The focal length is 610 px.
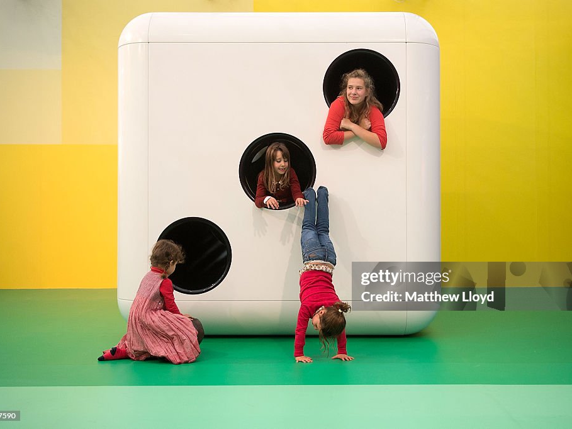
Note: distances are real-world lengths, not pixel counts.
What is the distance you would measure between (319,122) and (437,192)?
37.9 inches

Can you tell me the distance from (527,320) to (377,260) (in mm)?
1750

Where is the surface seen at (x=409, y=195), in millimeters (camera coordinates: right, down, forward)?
(854, -132, 4168)

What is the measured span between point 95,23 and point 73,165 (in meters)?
1.65

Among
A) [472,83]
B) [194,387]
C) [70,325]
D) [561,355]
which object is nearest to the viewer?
[194,387]

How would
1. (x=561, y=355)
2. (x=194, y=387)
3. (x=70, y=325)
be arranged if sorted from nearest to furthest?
(x=194, y=387) < (x=561, y=355) < (x=70, y=325)

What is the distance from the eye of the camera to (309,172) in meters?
4.66

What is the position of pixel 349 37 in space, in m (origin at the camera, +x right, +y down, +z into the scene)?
(0.44, -1.22, 4.19)

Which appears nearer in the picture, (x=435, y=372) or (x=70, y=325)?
(x=435, y=372)

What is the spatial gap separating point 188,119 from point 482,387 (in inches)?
100

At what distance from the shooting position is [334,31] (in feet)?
13.8

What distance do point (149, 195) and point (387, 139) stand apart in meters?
1.70

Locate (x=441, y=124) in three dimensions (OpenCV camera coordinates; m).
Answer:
(1.77, -1.02, 6.87)

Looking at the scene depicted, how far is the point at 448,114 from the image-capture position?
6874 millimetres

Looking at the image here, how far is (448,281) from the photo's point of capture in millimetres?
6999

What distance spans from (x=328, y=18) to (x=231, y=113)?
96cm

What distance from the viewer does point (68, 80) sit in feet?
22.9

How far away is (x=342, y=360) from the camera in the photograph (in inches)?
143

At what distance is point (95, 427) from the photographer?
97.5 inches

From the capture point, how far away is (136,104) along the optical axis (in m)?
4.22

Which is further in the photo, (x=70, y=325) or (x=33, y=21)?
(x=33, y=21)

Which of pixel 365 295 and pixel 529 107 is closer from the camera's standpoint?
pixel 365 295

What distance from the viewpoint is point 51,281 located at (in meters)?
7.04
